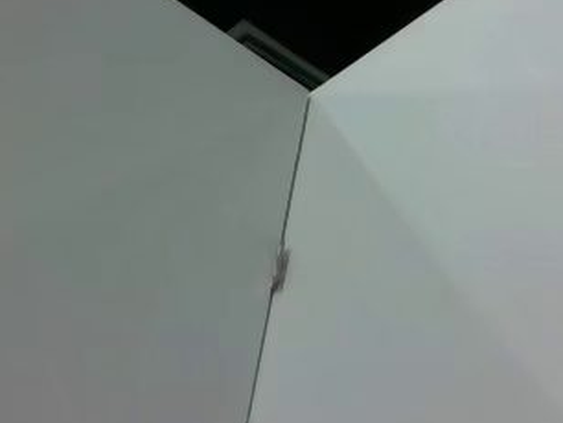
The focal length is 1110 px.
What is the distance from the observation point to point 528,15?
833 mm

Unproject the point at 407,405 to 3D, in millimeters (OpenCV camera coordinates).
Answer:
(83, 129, 746)

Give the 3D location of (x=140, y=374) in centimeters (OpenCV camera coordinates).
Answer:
(-10.6, 12.3, 83.7)

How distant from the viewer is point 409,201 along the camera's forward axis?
853mm

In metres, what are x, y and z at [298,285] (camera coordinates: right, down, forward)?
(0.015, 0.062, 0.927)

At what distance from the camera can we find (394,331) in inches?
31.28

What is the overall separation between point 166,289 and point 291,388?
0.411 ft

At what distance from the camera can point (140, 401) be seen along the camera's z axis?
0.830 meters

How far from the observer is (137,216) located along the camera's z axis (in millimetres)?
882

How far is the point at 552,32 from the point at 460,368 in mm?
253

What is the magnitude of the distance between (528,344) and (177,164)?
36.1 cm

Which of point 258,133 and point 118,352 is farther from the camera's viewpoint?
point 258,133

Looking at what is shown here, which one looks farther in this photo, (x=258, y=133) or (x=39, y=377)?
(x=258, y=133)

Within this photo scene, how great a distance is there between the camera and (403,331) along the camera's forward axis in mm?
785

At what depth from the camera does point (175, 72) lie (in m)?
0.959

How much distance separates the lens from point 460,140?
0.835 metres

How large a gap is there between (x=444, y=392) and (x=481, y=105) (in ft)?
0.747

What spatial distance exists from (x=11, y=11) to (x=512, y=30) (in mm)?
383

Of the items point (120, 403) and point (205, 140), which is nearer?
point (120, 403)

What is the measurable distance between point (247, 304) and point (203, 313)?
4.9 centimetres

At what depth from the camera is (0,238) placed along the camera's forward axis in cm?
79.3
